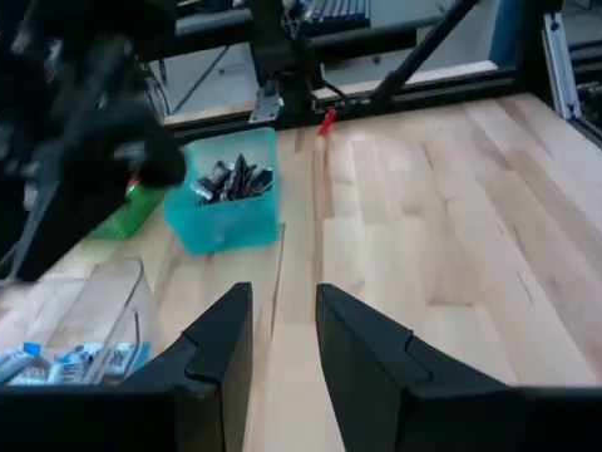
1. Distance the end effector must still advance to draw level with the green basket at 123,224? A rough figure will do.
39 centimeters
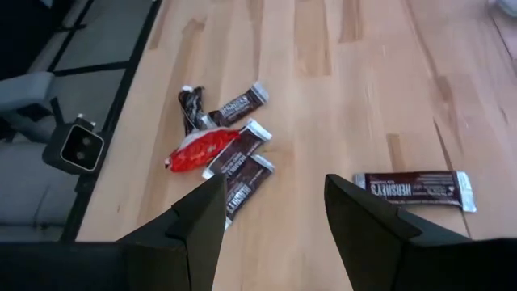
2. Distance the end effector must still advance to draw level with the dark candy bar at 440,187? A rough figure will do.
9 centimeters
